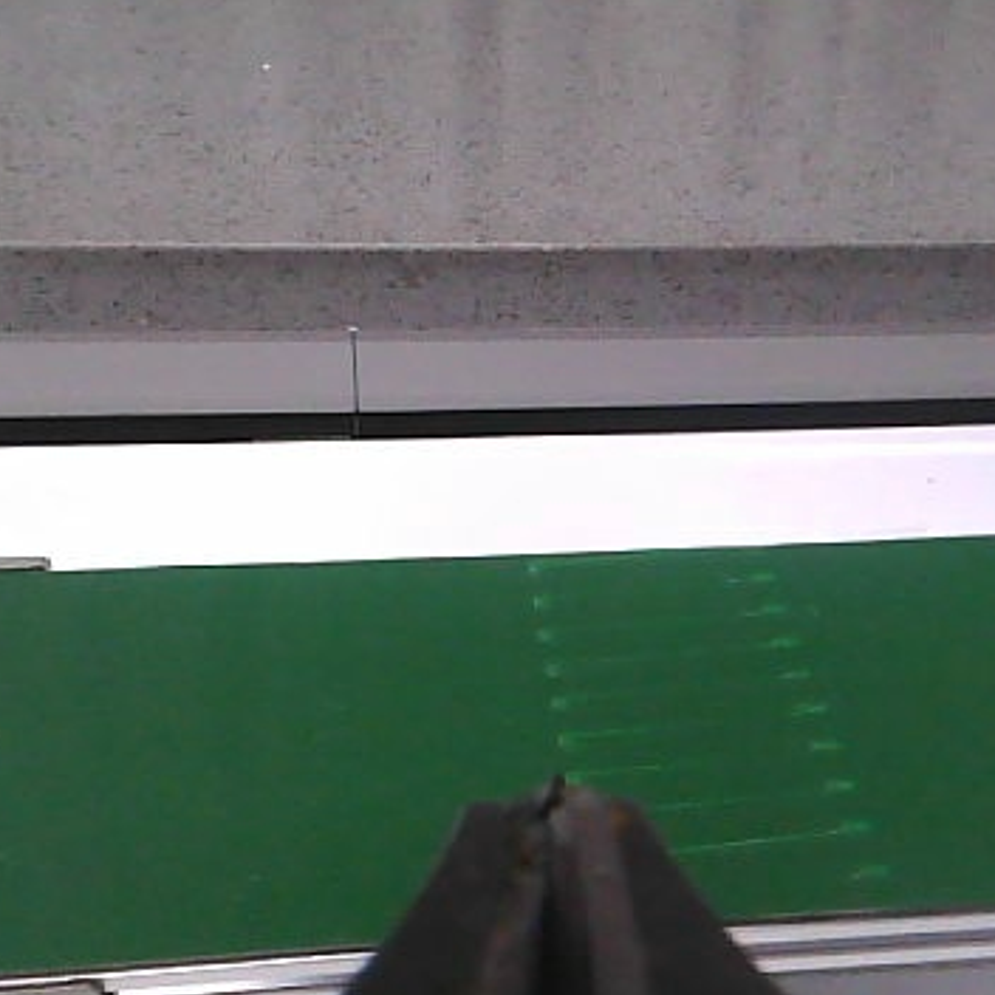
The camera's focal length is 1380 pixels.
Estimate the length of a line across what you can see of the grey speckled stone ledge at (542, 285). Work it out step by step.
Physical span ≈ 3.4 cm
Opposite edges: (542, 248), (542, 327)
Span in the image = 327 − 248 = 79 px
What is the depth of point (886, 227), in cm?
59.1
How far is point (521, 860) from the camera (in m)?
0.101
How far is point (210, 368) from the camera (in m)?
0.594
